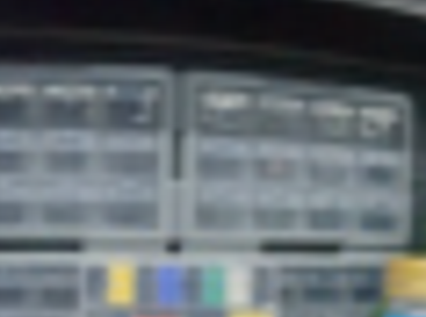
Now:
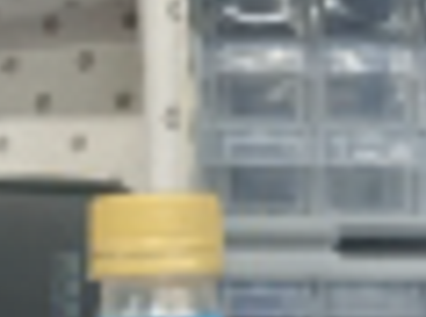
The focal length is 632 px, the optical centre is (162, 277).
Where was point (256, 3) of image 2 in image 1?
out of view
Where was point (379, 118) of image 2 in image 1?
[12, 172]
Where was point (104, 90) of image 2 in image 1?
out of view
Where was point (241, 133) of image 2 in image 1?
out of view
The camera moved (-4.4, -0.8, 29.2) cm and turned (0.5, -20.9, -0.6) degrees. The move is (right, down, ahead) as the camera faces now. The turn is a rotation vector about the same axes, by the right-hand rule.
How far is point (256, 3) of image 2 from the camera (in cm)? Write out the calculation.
Same point in image 1: out of view, so can't triangulate
Depth by eye: about 34.2 cm
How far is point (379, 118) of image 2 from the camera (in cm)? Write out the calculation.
Same point in image 1: (12, 172)
Lens distortion: too large to triangulate
Depth by eye: about 33.8 cm
